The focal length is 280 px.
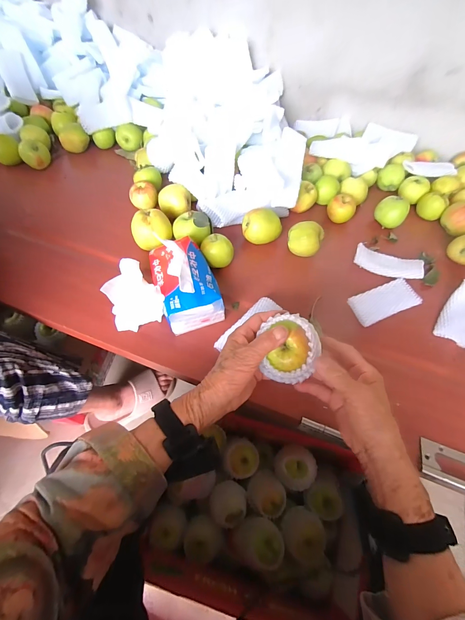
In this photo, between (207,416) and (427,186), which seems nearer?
(207,416)

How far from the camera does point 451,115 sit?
2.192 feet

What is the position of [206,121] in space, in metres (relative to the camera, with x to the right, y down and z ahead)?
(-0.059, -0.423, 0.631)

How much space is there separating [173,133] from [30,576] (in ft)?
2.401

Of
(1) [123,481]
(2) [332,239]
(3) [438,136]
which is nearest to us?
(1) [123,481]

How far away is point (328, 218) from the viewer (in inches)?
24.52

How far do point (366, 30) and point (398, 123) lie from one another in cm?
21.3

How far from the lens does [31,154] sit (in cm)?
65.1

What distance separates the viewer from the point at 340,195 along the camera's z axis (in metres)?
0.590

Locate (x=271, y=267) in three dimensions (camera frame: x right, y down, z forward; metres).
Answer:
(0.077, -0.082, 0.550)

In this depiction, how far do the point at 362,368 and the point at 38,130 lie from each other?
894mm

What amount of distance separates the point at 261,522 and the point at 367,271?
19.87 inches

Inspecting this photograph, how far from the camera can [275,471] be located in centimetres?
55.9

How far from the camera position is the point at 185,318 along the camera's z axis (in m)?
0.426

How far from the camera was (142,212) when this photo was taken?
0.510 meters

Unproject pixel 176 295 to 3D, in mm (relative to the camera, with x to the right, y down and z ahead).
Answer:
(-85, -22, 428)

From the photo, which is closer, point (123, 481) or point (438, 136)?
point (123, 481)

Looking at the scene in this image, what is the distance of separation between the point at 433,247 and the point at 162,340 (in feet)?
1.868

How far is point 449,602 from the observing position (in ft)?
0.717

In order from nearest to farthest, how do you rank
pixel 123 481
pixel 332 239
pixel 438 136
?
pixel 123 481 → pixel 332 239 → pixel 438 136

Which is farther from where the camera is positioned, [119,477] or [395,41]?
[395,41]

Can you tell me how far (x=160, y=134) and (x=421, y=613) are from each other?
2.761 ft

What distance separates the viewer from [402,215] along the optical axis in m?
0.575
